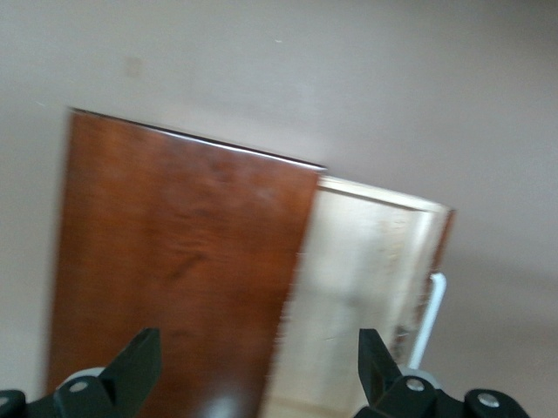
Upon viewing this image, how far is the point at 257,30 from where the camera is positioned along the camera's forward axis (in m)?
0.501

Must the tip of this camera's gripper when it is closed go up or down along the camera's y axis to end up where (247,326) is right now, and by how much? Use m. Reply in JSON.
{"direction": "down", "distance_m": 0.058}

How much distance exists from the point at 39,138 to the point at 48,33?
16.4 centimetres

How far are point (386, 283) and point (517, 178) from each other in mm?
277

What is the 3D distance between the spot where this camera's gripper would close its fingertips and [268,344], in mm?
210

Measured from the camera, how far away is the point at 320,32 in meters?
0.494

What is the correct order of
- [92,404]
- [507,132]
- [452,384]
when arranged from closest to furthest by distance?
1. [92,404]
2. [507,132]
3. [452,384]

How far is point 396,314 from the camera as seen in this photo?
401 mm

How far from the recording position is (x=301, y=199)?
0.329m

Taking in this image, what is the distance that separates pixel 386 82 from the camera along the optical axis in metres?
0.499

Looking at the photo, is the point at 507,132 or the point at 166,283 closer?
the point at 166,283

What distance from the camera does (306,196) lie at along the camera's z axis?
328 millimetres

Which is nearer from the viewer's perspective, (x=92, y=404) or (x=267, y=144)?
(x=92, y=404)

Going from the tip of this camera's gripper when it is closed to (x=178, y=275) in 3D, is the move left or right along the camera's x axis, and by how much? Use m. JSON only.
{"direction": "left", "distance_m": 0.098}

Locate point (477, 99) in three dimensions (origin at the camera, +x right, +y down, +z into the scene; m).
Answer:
(0.288, -0.167, 0.494)

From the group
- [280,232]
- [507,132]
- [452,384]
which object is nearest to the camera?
[280,232]

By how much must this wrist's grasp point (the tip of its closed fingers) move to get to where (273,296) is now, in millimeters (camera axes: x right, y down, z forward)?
(2, 24, 185)

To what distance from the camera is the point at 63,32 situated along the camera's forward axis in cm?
52.2

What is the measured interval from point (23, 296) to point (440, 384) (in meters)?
0.757

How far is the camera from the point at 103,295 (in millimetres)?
365

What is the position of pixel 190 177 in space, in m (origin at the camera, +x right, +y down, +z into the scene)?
(-0.091, -0.035, 0.335)

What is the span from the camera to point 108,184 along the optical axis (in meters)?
0.342

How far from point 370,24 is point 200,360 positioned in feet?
1.649

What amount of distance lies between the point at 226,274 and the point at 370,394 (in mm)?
241

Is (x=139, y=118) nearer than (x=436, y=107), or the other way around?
(x=436, y=107)

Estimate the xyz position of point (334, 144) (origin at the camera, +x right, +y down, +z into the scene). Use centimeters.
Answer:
(8.1, -10.6, 52.0)

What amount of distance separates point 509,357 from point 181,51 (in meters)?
0.723
